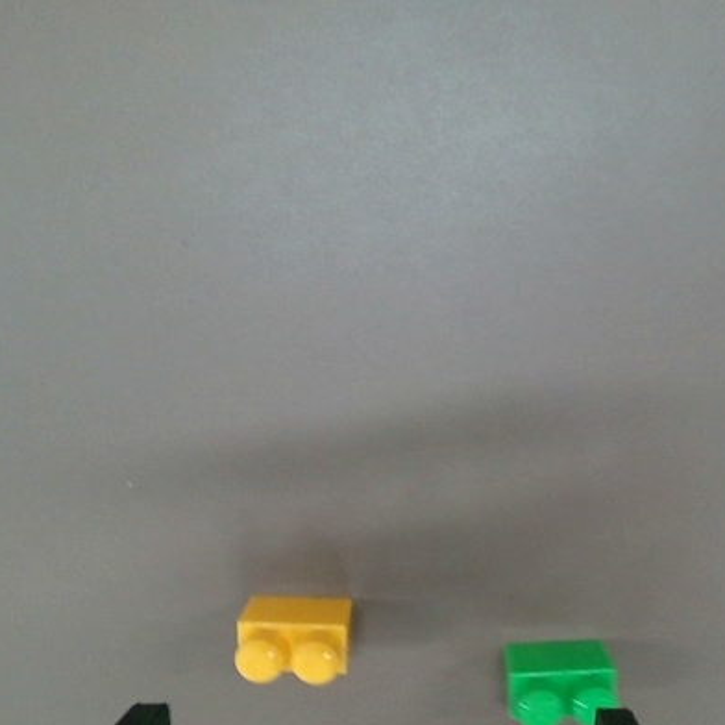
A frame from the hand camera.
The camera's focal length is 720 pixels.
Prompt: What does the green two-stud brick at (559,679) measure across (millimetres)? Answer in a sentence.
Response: The green two-stud brick at (559,679) measures 64 mm across.

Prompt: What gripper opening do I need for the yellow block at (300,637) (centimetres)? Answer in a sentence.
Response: Measured across, the yellow block at (300,637) comes to 6.2 cm.

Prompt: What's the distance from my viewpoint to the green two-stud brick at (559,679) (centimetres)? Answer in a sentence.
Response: The distance between the lens and the green two-stud brick at (559,679) is 42.0 cm.

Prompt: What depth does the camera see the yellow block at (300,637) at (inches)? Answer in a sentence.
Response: Relative to the camera, the yellow block at (300,637) sits at a depth of 15.9 in.

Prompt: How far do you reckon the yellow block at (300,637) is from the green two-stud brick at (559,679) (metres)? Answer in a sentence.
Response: The Euclidean distance from the yellow block at (300,637) to the green two-stud brick at (559,679) measures 0.153 m.

